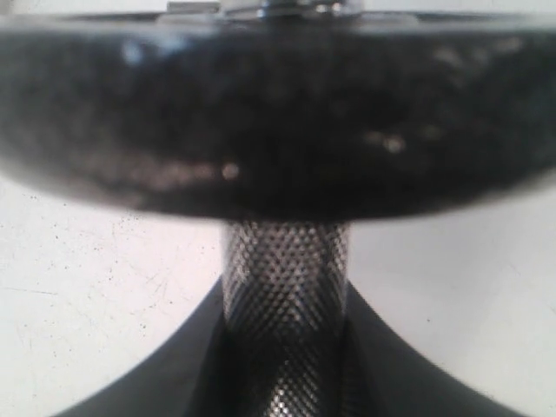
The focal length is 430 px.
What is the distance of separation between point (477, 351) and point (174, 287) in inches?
4.53

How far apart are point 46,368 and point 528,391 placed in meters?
0.190

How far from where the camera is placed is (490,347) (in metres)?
0.152

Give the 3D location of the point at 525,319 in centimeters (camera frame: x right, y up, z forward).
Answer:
(8.6, -4.5, 15.0)

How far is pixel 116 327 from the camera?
0.582 feet

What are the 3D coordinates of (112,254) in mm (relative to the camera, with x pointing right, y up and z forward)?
(-68, -27, 178)

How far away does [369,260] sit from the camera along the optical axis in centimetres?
16.3

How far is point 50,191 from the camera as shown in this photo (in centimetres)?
18.3

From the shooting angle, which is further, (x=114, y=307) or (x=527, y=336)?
(x=114, y=307)

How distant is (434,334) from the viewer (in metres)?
0.157

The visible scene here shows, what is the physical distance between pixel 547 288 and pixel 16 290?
0.212 metres

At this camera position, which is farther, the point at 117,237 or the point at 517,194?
the point at 117,237

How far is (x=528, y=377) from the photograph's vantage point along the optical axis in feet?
0.488

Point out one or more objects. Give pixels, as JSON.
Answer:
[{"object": "dumbbell bar", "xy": [287, 278]}]

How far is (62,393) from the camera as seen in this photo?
18.5 centimetres

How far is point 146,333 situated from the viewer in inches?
6.86
